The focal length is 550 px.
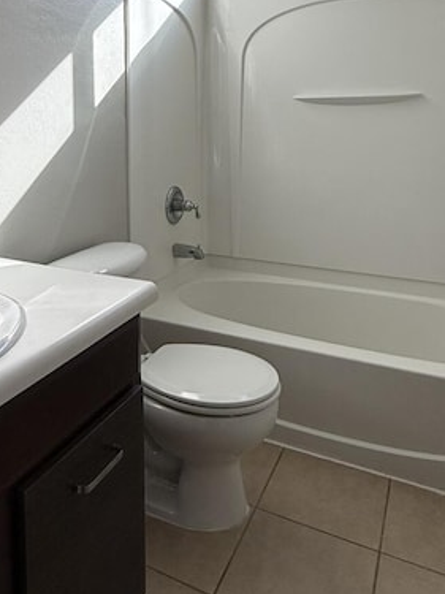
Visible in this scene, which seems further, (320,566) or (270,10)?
(270,10)

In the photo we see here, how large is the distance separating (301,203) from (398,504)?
1.27 meters

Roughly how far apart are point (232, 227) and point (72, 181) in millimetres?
1218

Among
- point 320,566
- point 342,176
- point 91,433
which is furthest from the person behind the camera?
point 342,176

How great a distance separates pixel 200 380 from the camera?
1741 millimetres

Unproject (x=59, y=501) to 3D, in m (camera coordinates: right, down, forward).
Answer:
(-0.29, 0.33, 1.03)

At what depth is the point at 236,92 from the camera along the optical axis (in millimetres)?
2659

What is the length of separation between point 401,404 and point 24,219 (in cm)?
136

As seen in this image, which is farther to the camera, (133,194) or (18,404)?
(133,194)

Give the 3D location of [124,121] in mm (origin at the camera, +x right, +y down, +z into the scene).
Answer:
(-383, -689, 2032)

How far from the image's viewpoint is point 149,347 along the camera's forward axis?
2210 mm

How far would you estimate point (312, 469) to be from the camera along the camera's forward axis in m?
2.16

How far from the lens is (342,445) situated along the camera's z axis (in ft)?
7.14

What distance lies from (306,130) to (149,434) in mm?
1566

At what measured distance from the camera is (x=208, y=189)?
2.86 metres

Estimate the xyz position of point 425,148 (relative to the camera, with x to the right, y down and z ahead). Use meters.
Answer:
(0.87, -0.67, 2.46)

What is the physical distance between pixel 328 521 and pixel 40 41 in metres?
1.69

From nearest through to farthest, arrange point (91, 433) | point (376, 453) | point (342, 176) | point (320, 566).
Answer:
point (91, 433) → point (320, 566) → point (376, 453) → point (342, 176)

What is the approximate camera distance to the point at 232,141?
2.75 m

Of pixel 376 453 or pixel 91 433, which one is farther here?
pixel 376 453

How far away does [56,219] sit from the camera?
5.72 feet

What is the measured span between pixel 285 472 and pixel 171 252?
98 centimetres

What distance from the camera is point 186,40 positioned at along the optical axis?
2.43m
